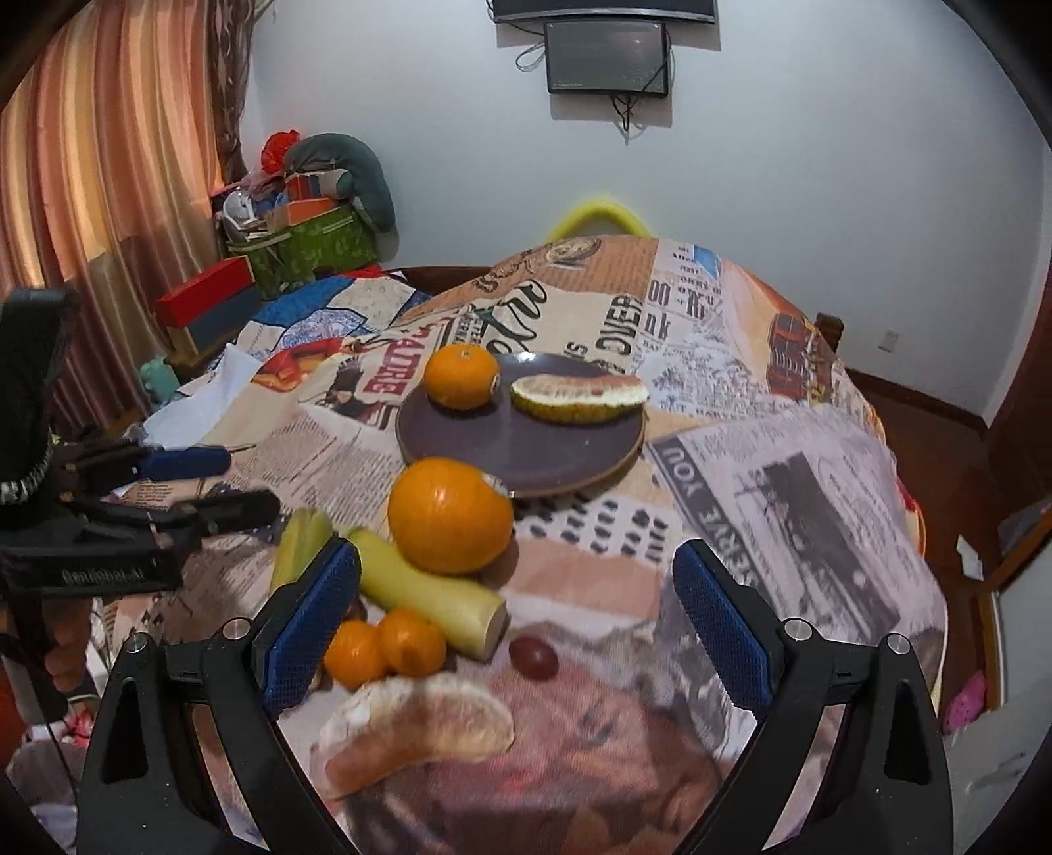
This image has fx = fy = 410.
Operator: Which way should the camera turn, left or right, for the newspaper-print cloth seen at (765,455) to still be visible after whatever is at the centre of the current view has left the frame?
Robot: right
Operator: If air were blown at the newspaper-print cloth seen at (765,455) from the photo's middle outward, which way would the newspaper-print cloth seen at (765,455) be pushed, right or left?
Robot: right
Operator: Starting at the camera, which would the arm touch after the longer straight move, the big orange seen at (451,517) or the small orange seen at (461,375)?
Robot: the small orange
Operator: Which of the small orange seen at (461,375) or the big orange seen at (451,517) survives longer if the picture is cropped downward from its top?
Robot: the big orange
